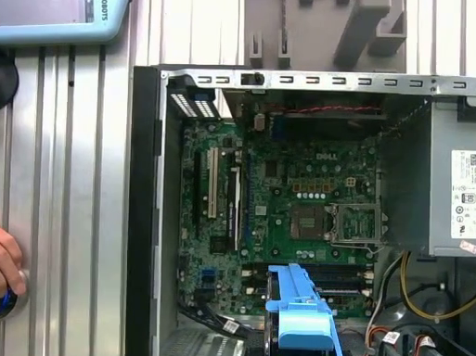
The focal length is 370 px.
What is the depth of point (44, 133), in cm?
48.1
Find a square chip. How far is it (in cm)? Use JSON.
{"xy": [307, 219], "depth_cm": 46.0}
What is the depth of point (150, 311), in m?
0.31
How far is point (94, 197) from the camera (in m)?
0.48
